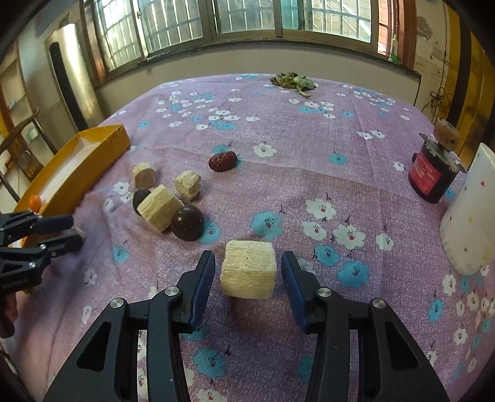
In pixel coordinates where y counts downward from the top row, which of the red date or the pale cube-like chunk has the smaller y value?
=> the red date
If a printer prints this photo starting from its bottom edge, which of the pale cube-like chunk or the red date gets printed first?
=> the pale cube-like chunk
